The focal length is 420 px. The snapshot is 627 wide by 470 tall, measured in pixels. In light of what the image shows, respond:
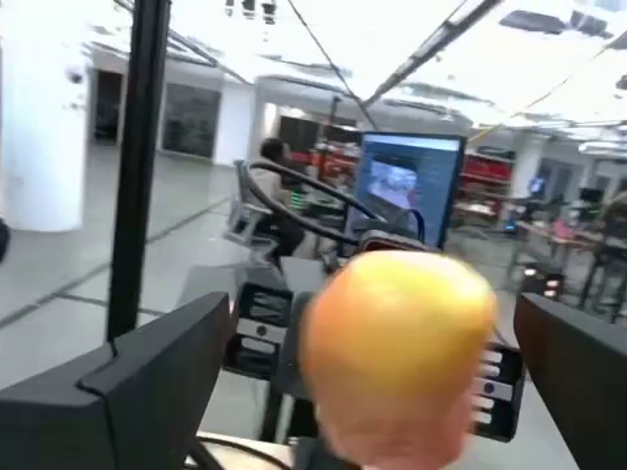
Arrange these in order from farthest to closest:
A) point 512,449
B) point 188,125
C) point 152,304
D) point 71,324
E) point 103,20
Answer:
point 188,125
point 103,20
point 152,304
point 71,324
point 512,449

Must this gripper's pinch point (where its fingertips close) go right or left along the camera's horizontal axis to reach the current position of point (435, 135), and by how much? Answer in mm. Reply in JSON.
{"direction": "right", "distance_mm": 273}

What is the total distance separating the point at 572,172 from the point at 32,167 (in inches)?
249.67

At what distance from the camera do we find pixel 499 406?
0.255 m

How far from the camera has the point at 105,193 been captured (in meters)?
5.839

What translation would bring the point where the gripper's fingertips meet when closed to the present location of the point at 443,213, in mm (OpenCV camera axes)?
(264, -65, 789)

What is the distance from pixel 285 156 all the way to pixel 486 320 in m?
4.328

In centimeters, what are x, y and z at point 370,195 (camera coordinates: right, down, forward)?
(18.8, -13.1, 138.4)

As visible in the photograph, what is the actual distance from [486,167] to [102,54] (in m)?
5.378

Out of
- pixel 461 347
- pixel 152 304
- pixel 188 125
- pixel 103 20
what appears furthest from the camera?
pixel 188 125

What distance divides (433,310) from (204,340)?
0.182ft

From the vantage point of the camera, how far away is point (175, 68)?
19.346 ft

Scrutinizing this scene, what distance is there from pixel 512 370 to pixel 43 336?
10.331 feet

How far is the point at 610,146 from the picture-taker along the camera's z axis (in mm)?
5196

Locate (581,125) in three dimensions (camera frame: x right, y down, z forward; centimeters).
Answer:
(349.5, -142.0, 530.5)

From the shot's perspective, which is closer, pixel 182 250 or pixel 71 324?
pixel 71 324

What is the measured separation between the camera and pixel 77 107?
14.438ft

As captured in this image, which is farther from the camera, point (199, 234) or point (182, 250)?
point (199, 234)

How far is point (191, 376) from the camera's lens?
86mm

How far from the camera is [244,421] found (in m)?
2.201

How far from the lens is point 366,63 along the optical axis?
17.382 ft

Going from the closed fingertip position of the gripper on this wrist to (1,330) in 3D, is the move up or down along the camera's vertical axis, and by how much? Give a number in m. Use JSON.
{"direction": "down", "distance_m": 0.587}

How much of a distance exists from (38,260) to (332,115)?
3.853 m

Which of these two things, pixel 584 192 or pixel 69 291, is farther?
pixel 584 192

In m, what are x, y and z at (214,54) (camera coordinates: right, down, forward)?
(-1.304, -2.405, 5.688)

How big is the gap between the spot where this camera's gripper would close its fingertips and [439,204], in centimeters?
85.5

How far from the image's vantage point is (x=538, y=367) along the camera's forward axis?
0.306 ft
